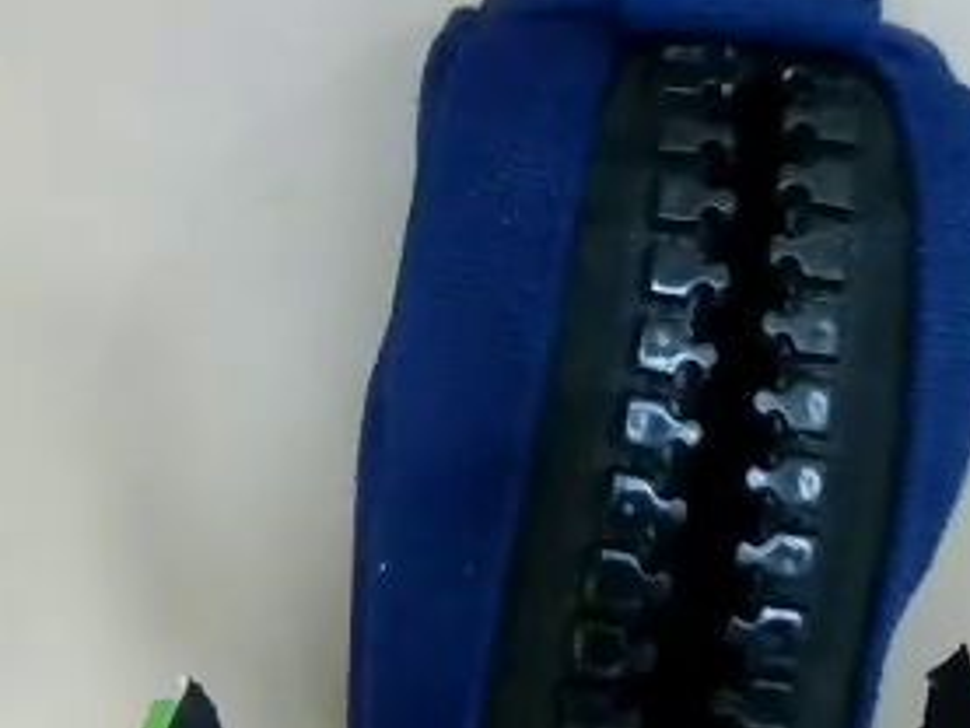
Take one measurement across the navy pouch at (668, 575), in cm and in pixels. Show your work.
Real size ≈ 5.8 cm
Opposite edges: (360, 521), (898, 616)
Apparent size = √((898 - 360)² + (616 - 521)²) = 546 px
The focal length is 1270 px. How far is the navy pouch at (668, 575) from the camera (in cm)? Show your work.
Depth = focal length · real size / apparent size = 1270 · 5.8 / 546 = 13.5 cm
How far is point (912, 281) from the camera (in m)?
0.127
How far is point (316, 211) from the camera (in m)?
0.212
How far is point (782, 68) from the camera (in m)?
0.134
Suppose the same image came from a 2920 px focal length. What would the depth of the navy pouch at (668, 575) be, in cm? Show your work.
Depth = focal length · real size / apparent size = 2920 · 5.8 / 546 = 31.0 cm
